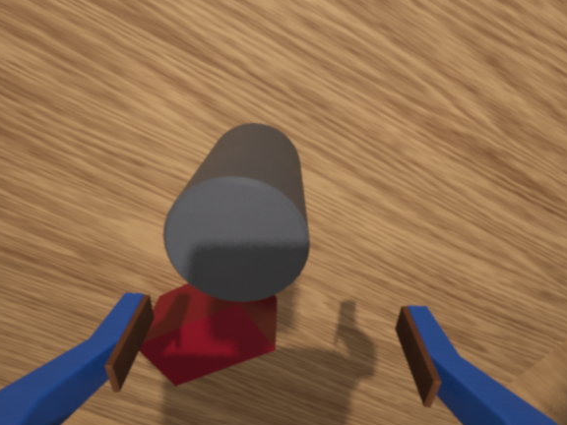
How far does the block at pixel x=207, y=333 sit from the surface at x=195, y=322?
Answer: 9 mm.
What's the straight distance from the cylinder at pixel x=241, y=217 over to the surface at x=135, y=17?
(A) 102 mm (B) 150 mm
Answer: A
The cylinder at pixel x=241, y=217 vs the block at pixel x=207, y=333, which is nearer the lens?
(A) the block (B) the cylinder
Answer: B
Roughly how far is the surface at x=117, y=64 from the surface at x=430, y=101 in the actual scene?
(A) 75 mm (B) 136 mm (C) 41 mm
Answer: B
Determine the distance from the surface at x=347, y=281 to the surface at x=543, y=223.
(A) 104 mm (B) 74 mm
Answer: A
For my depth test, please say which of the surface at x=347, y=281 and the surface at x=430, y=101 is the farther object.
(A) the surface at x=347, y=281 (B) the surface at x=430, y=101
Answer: A
